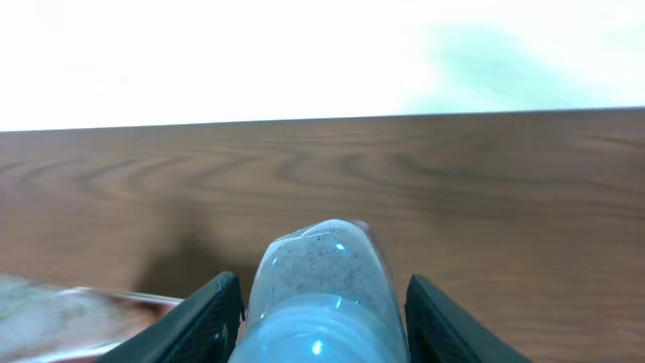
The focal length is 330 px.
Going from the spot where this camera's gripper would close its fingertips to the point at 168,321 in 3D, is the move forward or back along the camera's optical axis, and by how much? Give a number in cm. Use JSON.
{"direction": "back", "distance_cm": 2.7}

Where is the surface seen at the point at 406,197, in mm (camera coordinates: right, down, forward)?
(114, 22, 428)

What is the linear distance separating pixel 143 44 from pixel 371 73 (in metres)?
0.265

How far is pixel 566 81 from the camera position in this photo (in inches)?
15.35

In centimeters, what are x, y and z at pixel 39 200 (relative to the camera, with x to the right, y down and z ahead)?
(-45.0, 3.2, 52.0)

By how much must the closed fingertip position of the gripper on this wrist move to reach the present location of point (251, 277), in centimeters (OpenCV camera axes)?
(-8.6, 8.9, 31.9)

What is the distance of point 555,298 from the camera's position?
352mm

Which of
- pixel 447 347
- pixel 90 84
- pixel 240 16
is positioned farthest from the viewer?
pixel 90 84

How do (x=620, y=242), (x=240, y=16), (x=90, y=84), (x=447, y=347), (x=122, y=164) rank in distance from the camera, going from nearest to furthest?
(x=447, y=347) < (x=240, y=16) < (x=620, y=242) < (x=90, y=84) < (x=122, y=164)

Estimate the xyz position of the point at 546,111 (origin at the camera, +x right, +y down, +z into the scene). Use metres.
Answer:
(0.315, -0.095, 0.449)

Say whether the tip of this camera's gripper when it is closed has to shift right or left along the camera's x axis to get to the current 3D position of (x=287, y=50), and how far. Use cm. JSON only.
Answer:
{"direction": "left", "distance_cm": 3.6}

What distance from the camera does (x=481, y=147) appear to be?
0.441 m

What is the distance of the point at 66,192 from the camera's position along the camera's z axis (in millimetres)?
519

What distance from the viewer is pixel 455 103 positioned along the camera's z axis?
447 millimetres

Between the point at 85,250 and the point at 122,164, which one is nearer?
the point at 85,250

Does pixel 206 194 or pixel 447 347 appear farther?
pixel 206 194

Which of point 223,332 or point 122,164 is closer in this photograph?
point 223,332

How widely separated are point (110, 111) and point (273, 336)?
549 millimetres

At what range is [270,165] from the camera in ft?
1.576

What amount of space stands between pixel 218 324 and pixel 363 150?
0.407 m

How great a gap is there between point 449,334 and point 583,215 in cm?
43.0

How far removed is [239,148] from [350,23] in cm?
25.6

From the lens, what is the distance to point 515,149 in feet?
1.421

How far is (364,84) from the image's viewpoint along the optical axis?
41.9cm

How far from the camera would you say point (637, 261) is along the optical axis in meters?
0.355

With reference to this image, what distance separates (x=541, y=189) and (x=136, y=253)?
1.780 feet

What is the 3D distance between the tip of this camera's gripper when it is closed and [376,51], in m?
0.328
